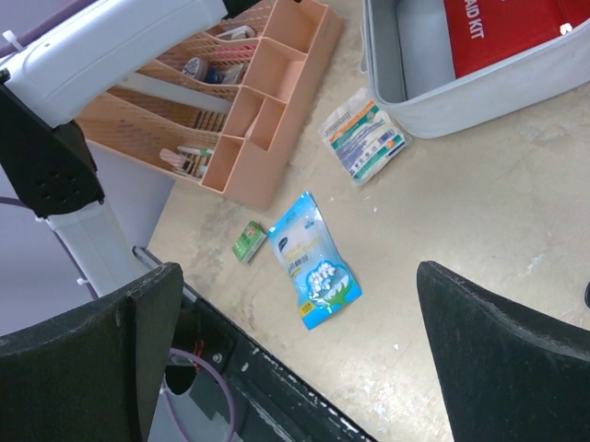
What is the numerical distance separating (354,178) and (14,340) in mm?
466

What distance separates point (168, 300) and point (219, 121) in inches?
26.24

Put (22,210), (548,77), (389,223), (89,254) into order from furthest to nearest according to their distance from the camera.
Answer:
(22,210), (389,223), (89,254), (548,77)

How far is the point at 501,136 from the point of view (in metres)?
0.420

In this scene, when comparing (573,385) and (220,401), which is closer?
(573,385)

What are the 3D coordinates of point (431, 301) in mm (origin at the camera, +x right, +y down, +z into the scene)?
(45, 27, 131)

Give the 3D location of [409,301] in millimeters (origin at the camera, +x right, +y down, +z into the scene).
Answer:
(126, 89, 436)

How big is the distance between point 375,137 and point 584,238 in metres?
0.255

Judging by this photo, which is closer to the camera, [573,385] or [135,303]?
[573,385]

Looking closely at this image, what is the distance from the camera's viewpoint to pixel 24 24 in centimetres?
62.8

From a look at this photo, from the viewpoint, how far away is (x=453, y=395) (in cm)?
11.3

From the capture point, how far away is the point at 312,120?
61.7 centimetres

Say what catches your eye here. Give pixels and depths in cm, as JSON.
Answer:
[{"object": "table", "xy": [260, 296], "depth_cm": 58.3}]

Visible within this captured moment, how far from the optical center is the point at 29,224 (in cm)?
70.9

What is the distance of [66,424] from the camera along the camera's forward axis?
7.7cm

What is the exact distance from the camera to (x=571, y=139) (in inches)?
14.78

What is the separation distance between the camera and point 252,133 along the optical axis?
600 millimetres

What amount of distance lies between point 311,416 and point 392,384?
11.3 cm
